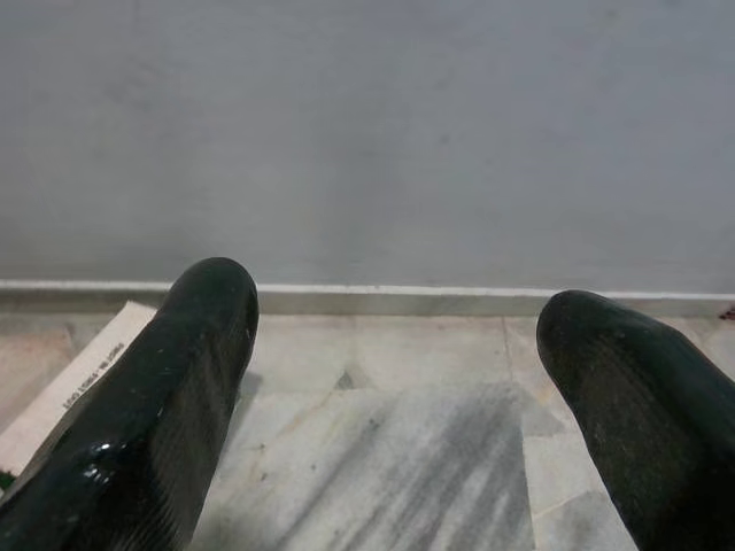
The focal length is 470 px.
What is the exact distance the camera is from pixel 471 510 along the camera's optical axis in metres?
0.843

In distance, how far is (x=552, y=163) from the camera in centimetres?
80.8

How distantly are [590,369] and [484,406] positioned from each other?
94.8 cm

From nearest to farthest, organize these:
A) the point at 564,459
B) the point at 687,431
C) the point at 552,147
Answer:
the point at 687,431 < the point at 552,147 < the point at 564,459

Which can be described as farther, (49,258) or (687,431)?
(49,258)

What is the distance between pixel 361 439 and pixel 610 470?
0.847 m

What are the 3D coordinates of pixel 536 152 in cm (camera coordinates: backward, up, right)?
(-78.9, 21.1, 28.0)

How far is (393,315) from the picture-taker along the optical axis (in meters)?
1.064

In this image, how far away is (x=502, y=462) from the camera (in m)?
0.909

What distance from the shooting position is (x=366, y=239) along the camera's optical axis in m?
0.874

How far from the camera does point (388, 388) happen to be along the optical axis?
0.952 metres

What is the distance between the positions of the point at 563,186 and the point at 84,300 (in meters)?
0.909

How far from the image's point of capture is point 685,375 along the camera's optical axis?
0.065 m

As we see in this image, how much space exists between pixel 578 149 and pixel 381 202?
0.348 metres

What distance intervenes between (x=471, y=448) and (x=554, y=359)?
889mm

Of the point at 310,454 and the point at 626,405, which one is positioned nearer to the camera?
the point at 626,405

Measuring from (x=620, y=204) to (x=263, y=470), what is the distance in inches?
32.38

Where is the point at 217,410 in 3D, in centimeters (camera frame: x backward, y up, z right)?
(-7.8, -2.2, -2.6)

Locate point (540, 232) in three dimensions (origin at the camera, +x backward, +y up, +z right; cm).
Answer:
(-92.7, 8.8, 33.5)

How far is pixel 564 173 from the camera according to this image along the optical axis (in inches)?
32.53

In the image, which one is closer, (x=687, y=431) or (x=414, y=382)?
(x=687, y=431)

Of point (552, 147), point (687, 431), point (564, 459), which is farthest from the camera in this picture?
point (564, 459)

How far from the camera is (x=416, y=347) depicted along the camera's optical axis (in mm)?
1027
